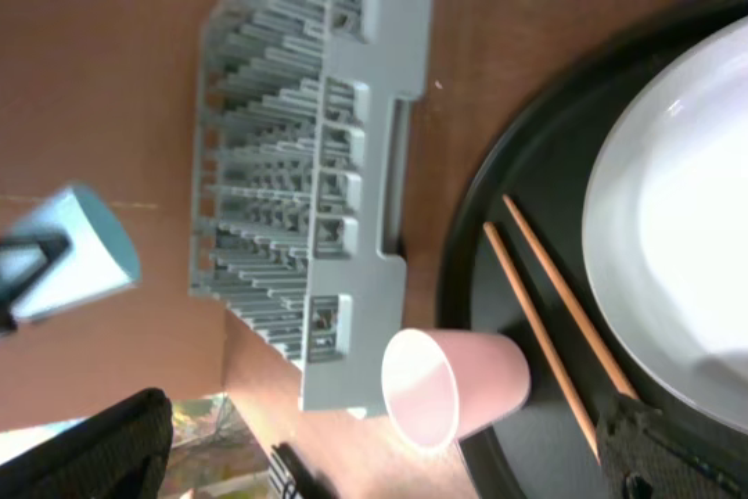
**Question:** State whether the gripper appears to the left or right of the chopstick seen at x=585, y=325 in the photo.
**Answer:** left

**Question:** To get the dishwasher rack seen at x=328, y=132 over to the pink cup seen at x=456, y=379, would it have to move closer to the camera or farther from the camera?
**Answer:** closer

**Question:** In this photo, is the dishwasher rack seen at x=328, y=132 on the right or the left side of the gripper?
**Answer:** left

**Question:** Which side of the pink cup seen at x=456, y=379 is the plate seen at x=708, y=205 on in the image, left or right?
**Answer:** right

